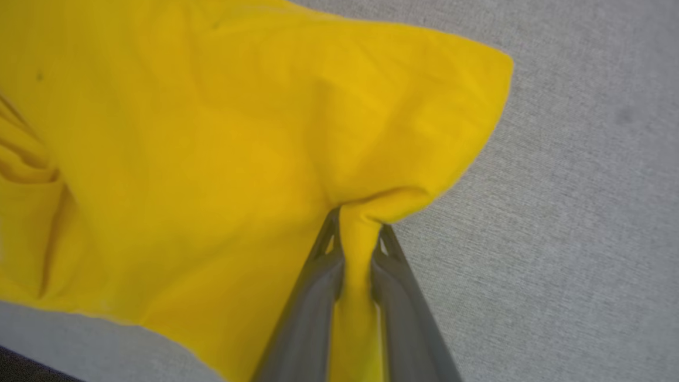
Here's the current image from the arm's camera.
Question: What's the range from the camera to the spot at pixel (549, 19)?
A) 6 inches
B) 8 inches
Answer: A

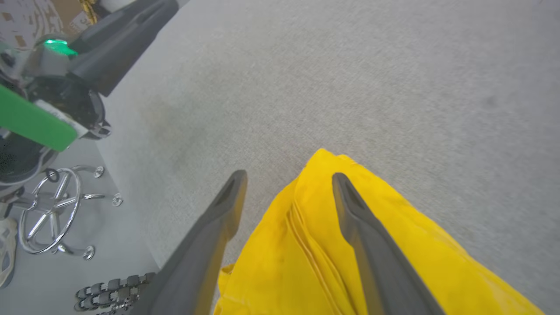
Question: What's the range from the camera to the spot at pixel (412, 137)?
A) 4 inches
B) 12 inches
C) 7 inches
Answer: C

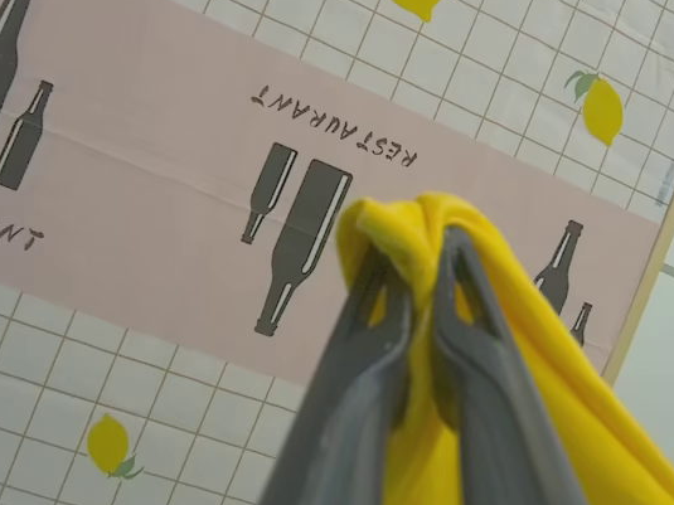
Question: What's the range from the camera to the spot at pixel (357, 108)?
A) 51 inches
B) 11 inches
C) 23 inches
Answer: C

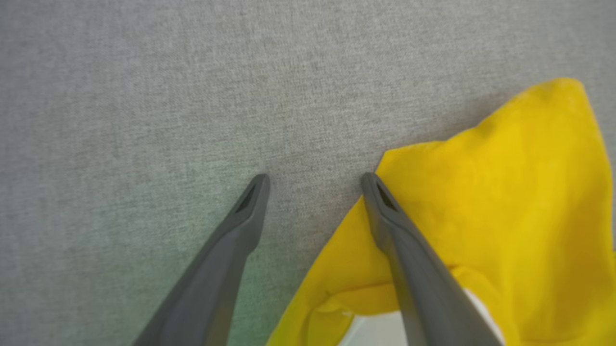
Question: What's the range from the camera to the spot at pixel (393, 212)?
A) 27 inches
B) 13 inches
C) 3 inches
D) 7 inches
Answer: C

